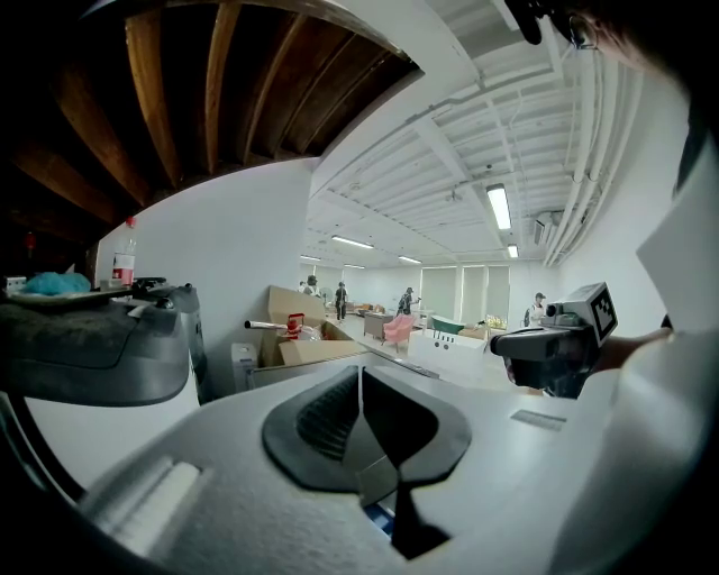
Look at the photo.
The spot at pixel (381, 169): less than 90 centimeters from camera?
No.
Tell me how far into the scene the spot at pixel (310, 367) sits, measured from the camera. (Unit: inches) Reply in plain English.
The depth of the spot at pixel (310, 367) is 24.0 inches.
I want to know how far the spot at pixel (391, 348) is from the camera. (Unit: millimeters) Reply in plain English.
In camera coordinates, the spot at pixel (391, 348) has a depth of 4296 millimeters.
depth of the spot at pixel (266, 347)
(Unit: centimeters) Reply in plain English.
Seen from the camera, the spot at pixel (266, 347) lies at a depth of 103.9 centimeters.
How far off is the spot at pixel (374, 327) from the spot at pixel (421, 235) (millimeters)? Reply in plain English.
The 3D distance between the spot at pixel (421, 235) and the spot at pixel (374, 327) comes to 2928 millimeters.
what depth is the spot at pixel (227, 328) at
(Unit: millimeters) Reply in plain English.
The depth of the spot at pixel (227, 328) is 1195 millimeters.
